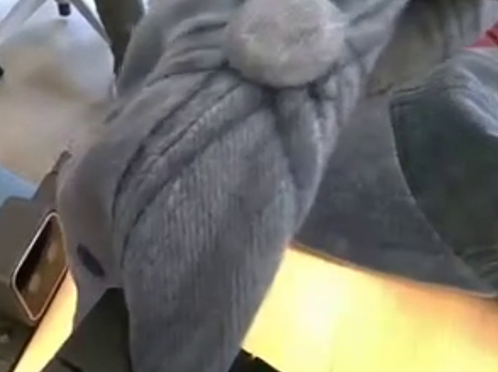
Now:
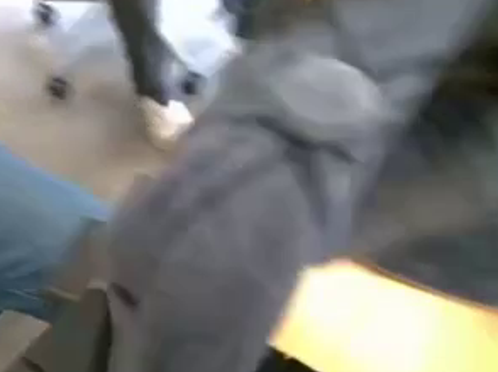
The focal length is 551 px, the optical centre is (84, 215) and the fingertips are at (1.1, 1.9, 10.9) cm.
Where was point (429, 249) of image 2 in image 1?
[342, 224]
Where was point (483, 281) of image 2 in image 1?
[386, 252]
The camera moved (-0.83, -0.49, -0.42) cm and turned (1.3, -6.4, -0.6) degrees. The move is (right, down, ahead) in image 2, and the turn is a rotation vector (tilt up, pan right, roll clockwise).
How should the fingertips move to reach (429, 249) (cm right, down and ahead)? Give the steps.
Match in image 1: (342, 224)
Lens distortion: small, but the point shifts too little to triangulate reliably
Depth by eye ≈ 26.1 cm
Right of the camera ≈ 16.5 cm
Down from the camera ≈ 1.6 cm
Offset = (right, down, depth) − fingertips = (16.5, 1.6, 26.1) − (1.1, 1.9, 10.9) = (15.4, -0.3, 15.2) cm
Between the fingers? no
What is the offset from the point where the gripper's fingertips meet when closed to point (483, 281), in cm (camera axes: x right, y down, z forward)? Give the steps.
Match in image 1: (386, 252)
Lens distortion: small, but the point shifts too little to triangulate reliably
Depth by eye ≈ 25.3 cm
Right of the camera ≈ 18.6 cm
Down from the camera ≈ 3.1 cm
Offset = (right, down, depth) − fingertips = (18.6, 3.1, 25.3) − (1.1, 1.9, 10.9) = (17.5, 1.2, 14.4) cm
Between the fingers? no
